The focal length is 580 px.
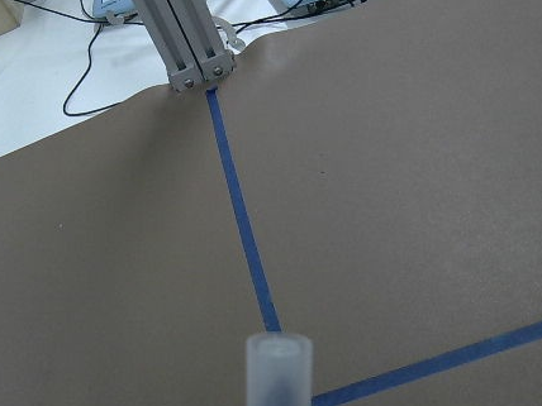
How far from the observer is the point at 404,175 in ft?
1.498

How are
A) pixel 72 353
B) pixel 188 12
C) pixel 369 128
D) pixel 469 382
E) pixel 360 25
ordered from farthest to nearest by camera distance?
pixel 360 25, pixel 188 12, pixel 369 128, pixel 72 353, pixel 469 382

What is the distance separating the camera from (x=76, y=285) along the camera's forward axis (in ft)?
1.593

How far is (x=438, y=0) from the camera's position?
0.588m

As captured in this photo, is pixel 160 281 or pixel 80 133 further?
pixel 80 133

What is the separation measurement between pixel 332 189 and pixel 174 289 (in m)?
0.148

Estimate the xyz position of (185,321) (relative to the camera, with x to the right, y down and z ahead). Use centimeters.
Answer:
(-6.3, 8.8, 42.8)

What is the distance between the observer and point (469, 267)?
389 millimetres

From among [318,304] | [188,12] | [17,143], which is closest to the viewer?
[318,304]

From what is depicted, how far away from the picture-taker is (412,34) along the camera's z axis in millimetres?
566

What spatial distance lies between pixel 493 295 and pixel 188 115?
13.59 inches

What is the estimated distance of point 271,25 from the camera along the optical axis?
0.847 m

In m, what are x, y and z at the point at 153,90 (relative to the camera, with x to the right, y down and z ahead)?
(-0.128, -0.124, 0.636)

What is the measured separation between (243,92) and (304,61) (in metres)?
0.068

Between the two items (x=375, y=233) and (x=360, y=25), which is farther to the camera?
(x=360, y=25)

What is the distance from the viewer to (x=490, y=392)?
0.335 metres

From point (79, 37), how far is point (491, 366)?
0.922 m

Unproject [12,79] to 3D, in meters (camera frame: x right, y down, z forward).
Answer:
(-0.460, -0.221, 1.013)

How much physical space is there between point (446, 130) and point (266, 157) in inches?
5.86

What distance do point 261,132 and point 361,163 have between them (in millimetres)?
109

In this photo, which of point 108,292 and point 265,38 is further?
point 265,38

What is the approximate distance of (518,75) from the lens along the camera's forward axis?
1.604ft

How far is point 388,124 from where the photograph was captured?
1.634 feet
